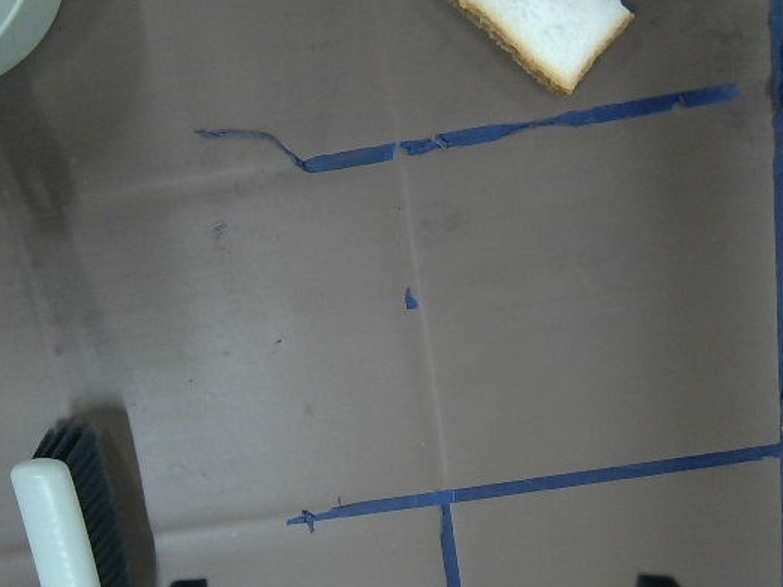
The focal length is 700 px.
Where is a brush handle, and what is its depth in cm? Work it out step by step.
Pixel: (42, 484)
Endpoints: (38, 571), (91, 557)
Size in pixels = √((91 − 38)² + (571 − 557)²) = 55 px
Physical size ≈ 3.4 cm
Distance = focal length × physical size / size in pixels = 700 × 3.4 / 55 = 43.3 cm
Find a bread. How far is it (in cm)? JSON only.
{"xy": [555, 26], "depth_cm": 40.4}
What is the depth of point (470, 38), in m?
0.421
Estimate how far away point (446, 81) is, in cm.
42.8
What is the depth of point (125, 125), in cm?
44.0
